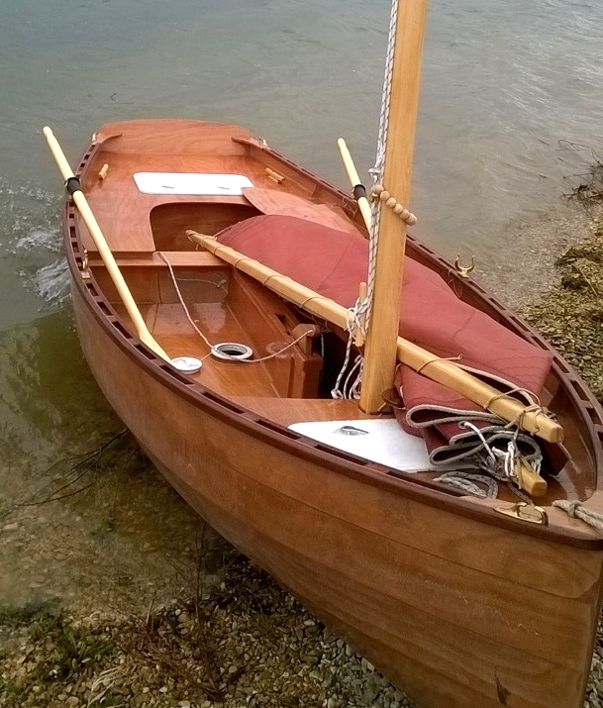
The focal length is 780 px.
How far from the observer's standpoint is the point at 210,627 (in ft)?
13.6

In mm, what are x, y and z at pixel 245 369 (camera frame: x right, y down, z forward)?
(-357, 100, 4927)

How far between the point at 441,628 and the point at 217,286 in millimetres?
3242

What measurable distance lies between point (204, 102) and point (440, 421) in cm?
1029

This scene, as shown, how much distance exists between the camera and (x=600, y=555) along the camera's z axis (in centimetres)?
268

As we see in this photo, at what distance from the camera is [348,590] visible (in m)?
3.34

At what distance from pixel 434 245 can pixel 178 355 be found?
15.7ft

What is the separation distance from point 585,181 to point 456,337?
26.6 ft

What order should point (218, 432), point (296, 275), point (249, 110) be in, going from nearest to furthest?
point (218, 432), point (296, 275), point (249, 110)

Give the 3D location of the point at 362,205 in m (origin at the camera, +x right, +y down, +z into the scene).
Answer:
(0.44, -1.07, 5.60)

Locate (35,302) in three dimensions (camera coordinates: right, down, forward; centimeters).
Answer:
(-255, -49, 749)

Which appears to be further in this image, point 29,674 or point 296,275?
point 296,275

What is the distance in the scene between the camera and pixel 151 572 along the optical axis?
179 inches

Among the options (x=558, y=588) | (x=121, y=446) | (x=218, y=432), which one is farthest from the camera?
(x=121, y=446)

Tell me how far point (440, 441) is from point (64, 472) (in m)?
3.00

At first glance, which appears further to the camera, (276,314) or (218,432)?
(276,314)

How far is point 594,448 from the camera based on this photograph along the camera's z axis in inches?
133

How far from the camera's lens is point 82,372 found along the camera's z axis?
6.43m

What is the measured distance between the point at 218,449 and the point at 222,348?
1471mm

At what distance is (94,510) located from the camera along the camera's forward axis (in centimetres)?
503

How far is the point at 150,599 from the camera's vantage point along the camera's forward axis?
434 cm

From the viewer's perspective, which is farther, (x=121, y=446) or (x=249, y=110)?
(x=249, y=110)

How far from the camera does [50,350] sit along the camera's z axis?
6.77m
